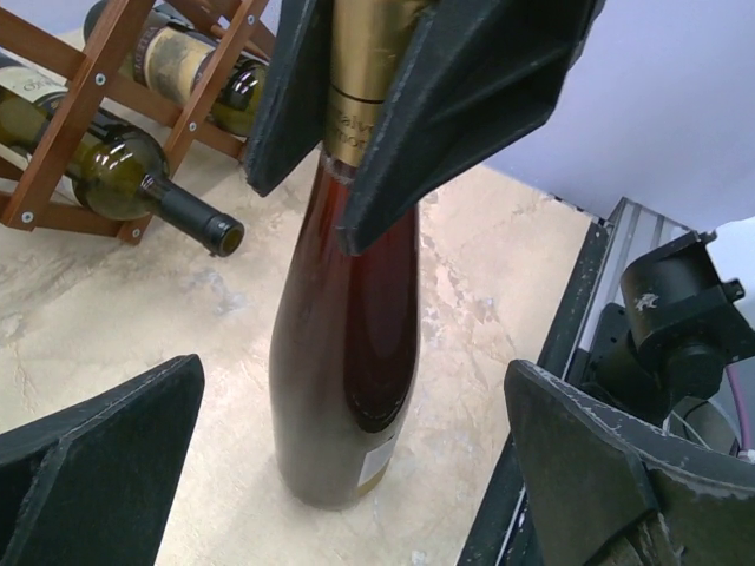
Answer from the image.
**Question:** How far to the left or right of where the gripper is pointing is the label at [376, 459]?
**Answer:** 0.007 m to the right

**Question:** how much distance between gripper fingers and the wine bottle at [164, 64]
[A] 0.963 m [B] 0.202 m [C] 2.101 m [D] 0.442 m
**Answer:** [D]

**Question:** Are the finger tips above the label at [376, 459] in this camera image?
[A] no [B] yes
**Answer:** [B]

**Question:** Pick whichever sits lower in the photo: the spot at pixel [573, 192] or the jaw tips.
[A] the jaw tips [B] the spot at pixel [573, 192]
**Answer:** [A]

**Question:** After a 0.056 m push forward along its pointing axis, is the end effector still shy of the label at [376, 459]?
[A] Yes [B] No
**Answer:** [B]

